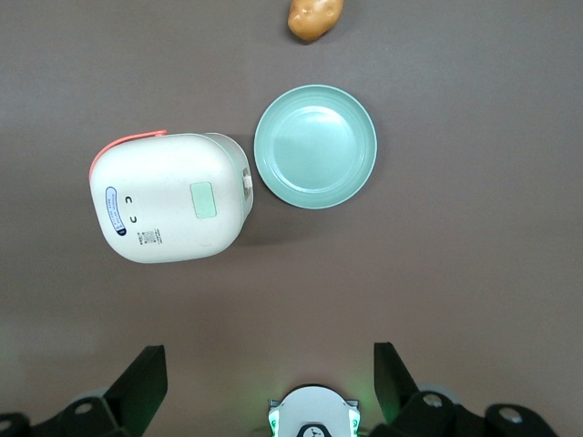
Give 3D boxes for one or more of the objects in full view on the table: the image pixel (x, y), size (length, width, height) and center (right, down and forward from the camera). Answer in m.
1. white rice cooker: [158, 197]; [0.183, 0.161, 0.188]; [-0.151, -0.046, 0.524] m
2. teal plate: [315, 146]; [0.194, 0.194, 0.019]; [0.039, -0.116, 0.583] m

